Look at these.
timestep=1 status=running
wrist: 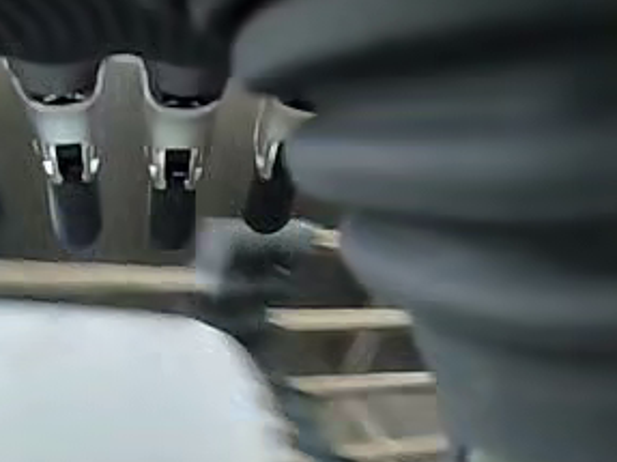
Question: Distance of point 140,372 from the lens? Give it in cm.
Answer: 8.9

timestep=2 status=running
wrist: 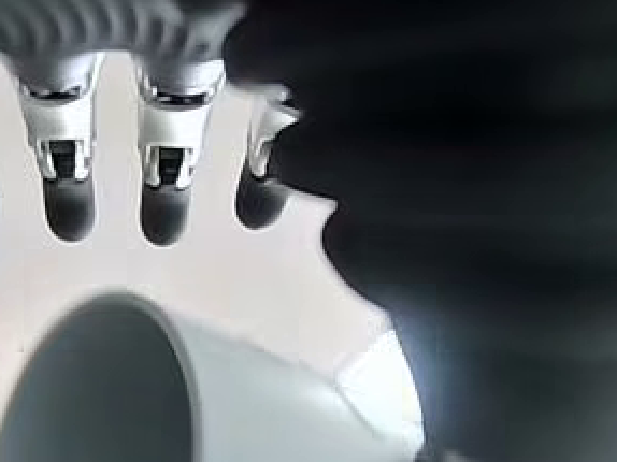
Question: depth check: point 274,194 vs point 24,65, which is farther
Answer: point 274,194

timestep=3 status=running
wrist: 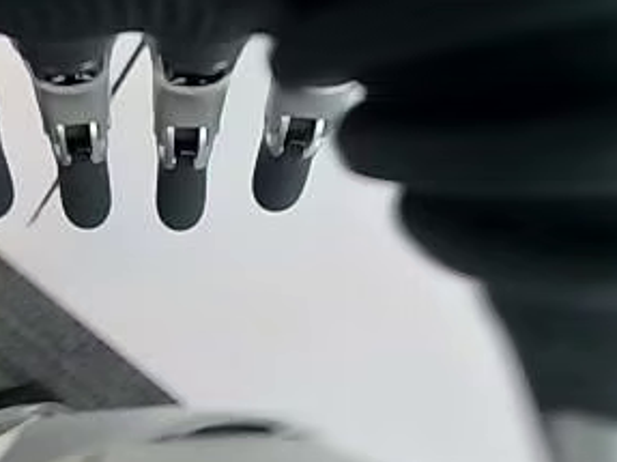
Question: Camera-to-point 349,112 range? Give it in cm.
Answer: 7.1

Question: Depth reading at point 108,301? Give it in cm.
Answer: 59.7

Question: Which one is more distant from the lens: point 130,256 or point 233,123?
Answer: point 130,256

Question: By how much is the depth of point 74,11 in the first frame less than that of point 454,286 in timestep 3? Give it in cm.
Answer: 29.0

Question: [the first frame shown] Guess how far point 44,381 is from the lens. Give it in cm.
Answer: 8.2

